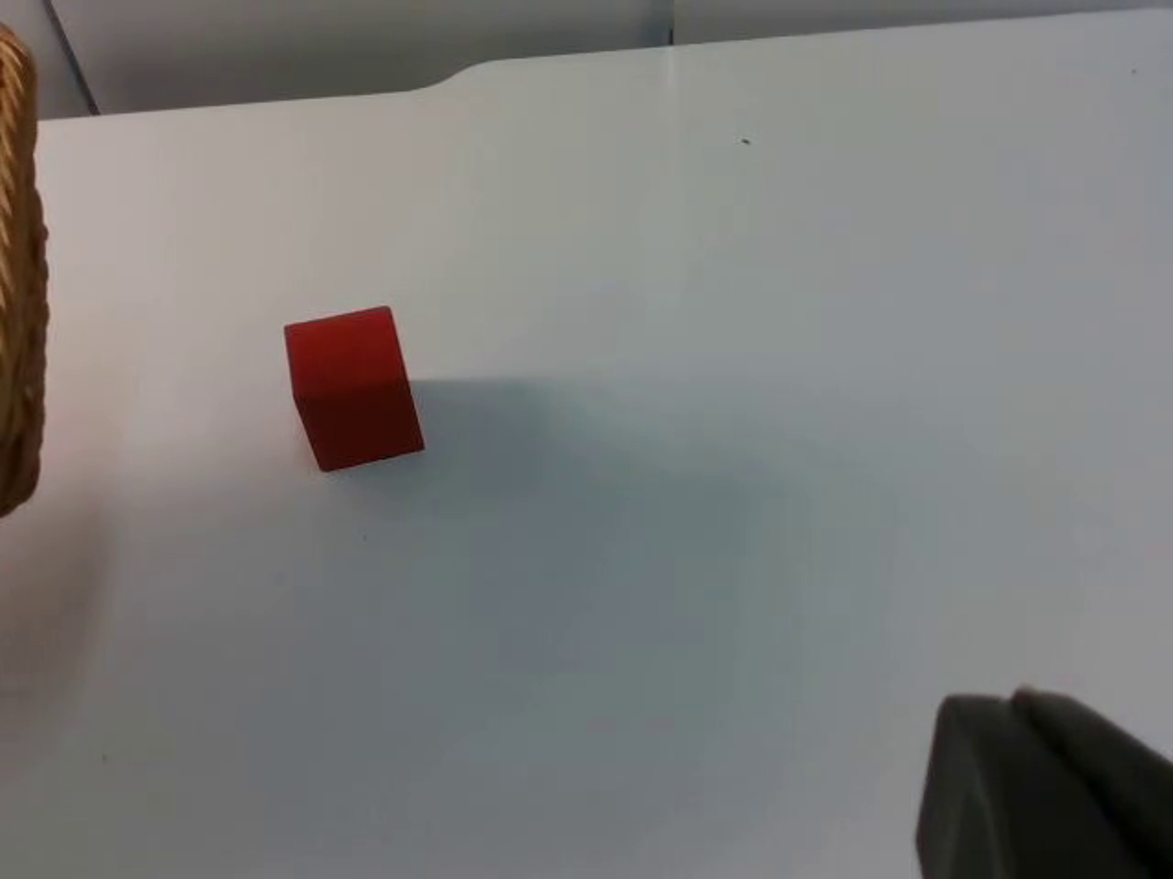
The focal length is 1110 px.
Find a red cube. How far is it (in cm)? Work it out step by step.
Location: (349, 374)
Opposite edges: (335, 318), (368, 461)
Span in the image = sqrt((368 - 335)**2 + (461 - 318)**2) = 147 px
True span ~ 6.6 cm
Distance = focal length * true span / span in the image = 1110 * 6.6 / 147 = 49.8 cm
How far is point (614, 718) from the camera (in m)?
0.42
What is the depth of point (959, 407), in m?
0.52
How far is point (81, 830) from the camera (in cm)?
39.8
